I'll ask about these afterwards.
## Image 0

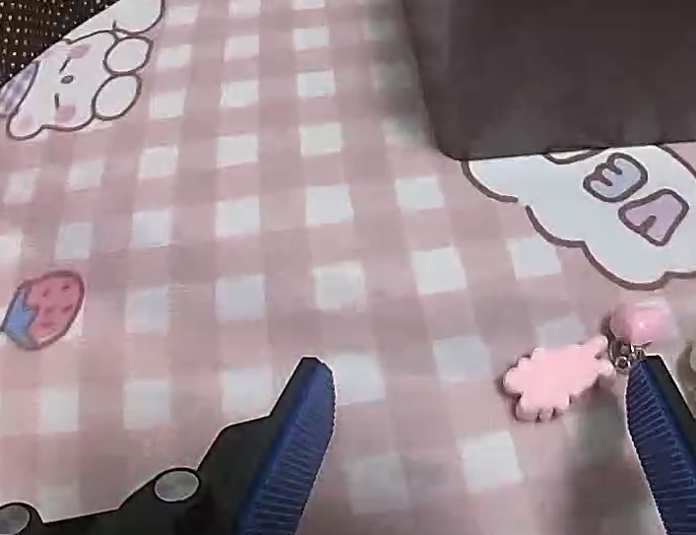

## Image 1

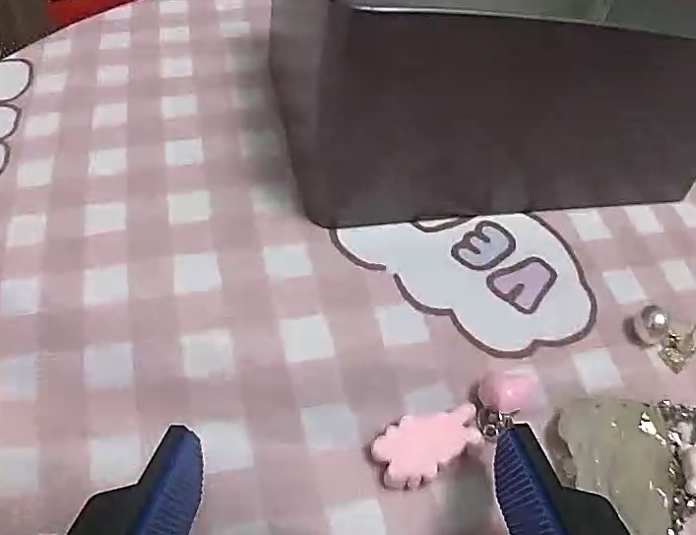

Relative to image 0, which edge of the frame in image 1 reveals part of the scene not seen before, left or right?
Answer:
Right
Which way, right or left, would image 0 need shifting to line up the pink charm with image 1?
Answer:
Left
